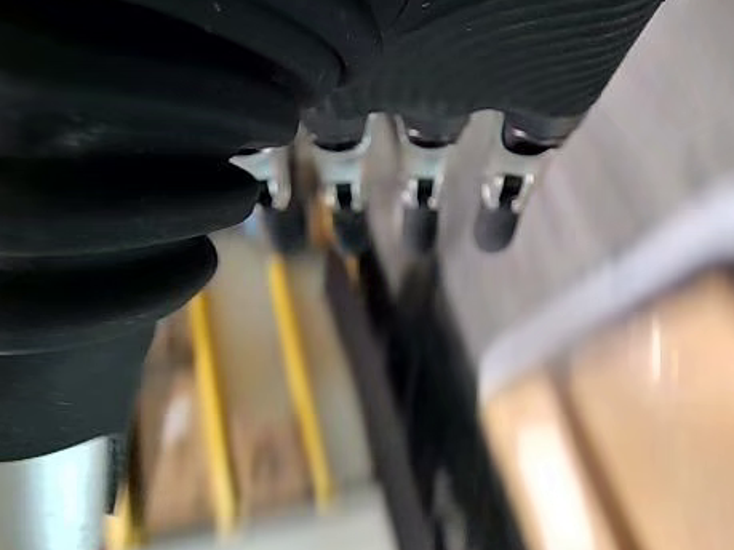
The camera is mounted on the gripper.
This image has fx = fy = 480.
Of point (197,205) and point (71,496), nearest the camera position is point (197,205).
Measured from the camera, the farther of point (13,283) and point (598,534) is point (598,534).
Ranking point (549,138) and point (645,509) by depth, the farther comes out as point (645,509).
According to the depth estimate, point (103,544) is 13.3 cm from the camera.
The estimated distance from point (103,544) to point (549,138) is 16.3 cm.
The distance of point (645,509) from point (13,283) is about 37.3 cm.
